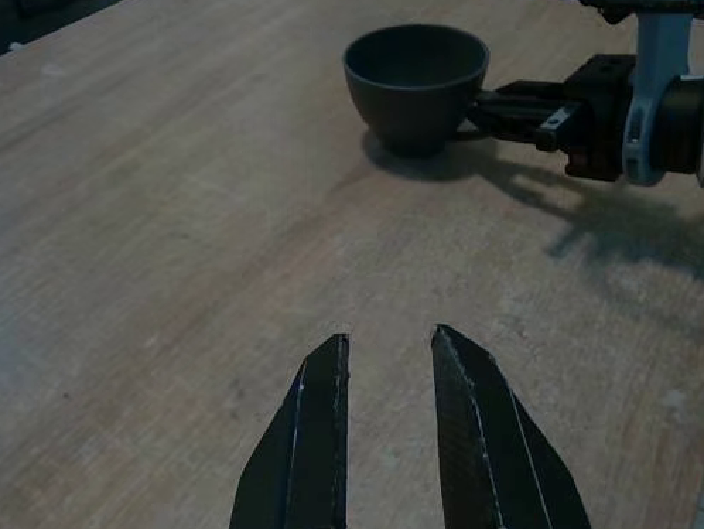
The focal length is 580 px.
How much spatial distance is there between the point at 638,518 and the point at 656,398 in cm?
6.2

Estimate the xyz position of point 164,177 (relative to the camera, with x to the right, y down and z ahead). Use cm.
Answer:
(-13.6, -6.3, 41.5)

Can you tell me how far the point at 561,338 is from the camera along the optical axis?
29.9cm

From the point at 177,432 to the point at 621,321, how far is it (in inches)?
9.09

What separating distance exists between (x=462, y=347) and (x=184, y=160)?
1.240ft

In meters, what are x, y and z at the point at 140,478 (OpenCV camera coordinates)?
(-0.093, 0.094, 0.248)

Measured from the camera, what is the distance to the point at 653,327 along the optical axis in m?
0.305

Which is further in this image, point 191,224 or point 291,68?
point 291,68

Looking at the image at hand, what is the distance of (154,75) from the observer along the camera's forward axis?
0.535 m

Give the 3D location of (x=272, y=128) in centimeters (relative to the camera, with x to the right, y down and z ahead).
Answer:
(-6.4, -10.9, 45.8)

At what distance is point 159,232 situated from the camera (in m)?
0.370

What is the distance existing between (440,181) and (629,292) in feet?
0.461

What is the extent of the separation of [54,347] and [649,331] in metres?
0.314

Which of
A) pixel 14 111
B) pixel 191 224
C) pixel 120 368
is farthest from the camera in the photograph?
pixel 14 111

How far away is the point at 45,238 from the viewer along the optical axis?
0.371m

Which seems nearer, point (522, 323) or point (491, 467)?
point (491, 467)

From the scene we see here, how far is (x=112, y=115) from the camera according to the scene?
487 mm

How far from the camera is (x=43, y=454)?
25.8 centimetres

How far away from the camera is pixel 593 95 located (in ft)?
1.036

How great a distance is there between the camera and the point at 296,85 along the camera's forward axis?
508 millimetres

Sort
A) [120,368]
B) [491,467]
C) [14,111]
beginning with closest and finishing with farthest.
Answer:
1. [491,467]
2. [120,368]
3. [14,111]

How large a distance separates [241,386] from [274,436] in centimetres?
20.8

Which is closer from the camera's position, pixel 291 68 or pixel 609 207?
pixel 609 207
